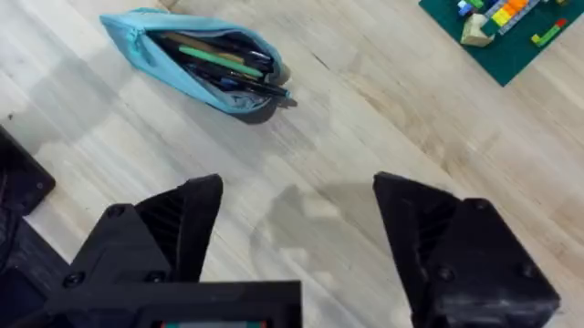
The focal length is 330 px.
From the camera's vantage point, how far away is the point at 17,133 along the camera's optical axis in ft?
1.576

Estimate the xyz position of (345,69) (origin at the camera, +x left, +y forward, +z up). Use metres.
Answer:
(-0.067, 0.458, 0.123)

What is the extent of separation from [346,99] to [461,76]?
157 mm

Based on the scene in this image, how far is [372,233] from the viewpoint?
447 mm

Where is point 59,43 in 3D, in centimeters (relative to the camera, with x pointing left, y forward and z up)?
(34.2, 48.2, 16.8)

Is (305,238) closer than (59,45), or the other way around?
(305,238)

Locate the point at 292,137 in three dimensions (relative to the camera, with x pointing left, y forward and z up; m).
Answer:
(0.005, 0.459, 0.031)

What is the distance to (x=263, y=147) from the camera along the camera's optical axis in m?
0.460

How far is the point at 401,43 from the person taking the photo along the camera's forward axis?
1.492 ft

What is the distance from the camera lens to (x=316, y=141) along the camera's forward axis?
17.97 inches

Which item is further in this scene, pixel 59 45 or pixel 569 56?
pixel 59 45

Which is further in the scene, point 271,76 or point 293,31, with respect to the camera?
point 293,31

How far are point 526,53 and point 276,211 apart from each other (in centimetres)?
39.5

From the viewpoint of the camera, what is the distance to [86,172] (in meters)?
0.473

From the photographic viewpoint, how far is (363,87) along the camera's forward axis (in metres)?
0.455

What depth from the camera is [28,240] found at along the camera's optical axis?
483 mm

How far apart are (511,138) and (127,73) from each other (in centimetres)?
53.5

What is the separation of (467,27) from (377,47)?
0.115 metres

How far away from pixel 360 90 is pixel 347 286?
0.265m

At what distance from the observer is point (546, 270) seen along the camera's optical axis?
433 mm

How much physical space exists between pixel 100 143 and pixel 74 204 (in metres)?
0.094
